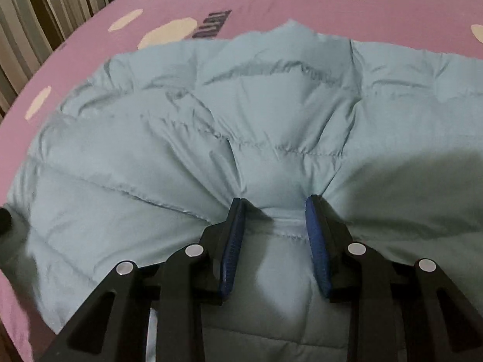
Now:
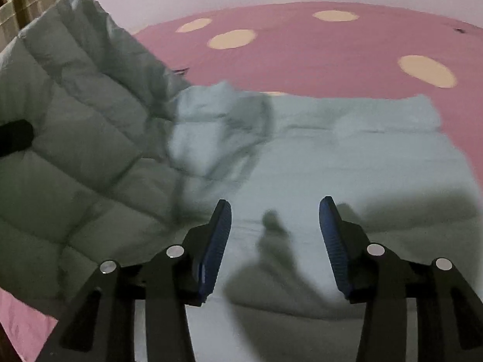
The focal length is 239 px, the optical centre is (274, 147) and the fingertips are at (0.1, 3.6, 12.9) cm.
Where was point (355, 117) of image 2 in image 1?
[456, 75]
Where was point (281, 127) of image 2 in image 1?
[375, 82]
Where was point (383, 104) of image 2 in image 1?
[479, 64]
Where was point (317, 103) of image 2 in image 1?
[415, 54]
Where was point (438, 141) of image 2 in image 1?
out of view
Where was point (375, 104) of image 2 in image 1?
[473, 63]
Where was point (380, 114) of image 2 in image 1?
[479, 75]
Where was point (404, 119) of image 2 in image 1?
out of view
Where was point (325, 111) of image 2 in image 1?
[424, 64]
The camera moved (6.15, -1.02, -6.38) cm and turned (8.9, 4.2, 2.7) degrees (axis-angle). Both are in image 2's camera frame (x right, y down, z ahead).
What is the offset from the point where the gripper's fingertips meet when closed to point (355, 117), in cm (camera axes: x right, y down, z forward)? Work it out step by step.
Same point in image 1: (456, 75)
Lens distortion: too large to triangulate
Depth ≈ 23.5 cm
Right of the camera ≈ 8.3 cm
Down from the camera ≈ -3.1 cm
Offset = (right, down, depth) − fingertips = (8.3, -3.1, 23.5) − (0.1, 3.6, 12.9) = (8.2, -6.7, 10.6) cm
Would closing now pinch that exact spot? no
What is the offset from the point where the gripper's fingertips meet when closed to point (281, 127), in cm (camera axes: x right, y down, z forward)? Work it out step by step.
Same point in image 1: (375, 82)
Lens distortion: too large to triangulate
Depth ≈ 24.0 cm
Right of the camera = (x − centre x) × depth / focal length = (281 − 274) × 24.0 / 239 = 0.7 cm
Down from the camera = (y − centre y) × depth / focal length = (127 − 147) × 24.0 / 239 = -2.0 cm
Offset = (right, down, depth) − fingertips = (0.7, -2.0, 24.0) − (0.1, 3.6, 12.9) = (0.6, -5.6, 11.1) cm
Would closing now pinch that exact spot? no
